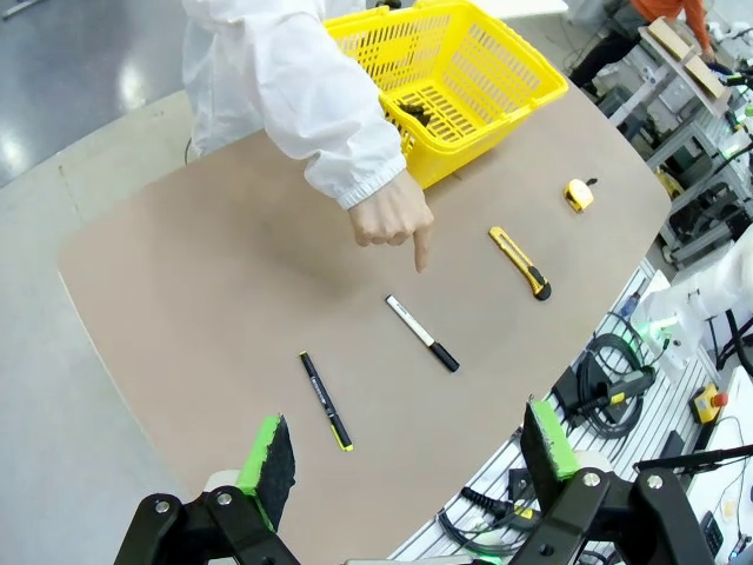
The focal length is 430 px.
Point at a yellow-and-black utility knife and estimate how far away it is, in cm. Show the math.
Location: (520, 260)
Endpoints: (495, 226), (548, 298)
Size in the image = sqrt((548 - 495)^2 + (298 - 226)^2) = 89 px
Real size: about 14.5 cm
Depth = focal length * real size / size in the image = 430 * 14.5 / 89 = 70.1 cm
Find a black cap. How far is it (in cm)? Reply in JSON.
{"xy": [444, 357], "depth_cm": 56.4}
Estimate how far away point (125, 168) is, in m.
1.46
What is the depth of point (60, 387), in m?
1.11
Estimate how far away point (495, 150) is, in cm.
75.3
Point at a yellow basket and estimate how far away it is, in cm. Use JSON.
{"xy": [454, 77], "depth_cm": 73.2}
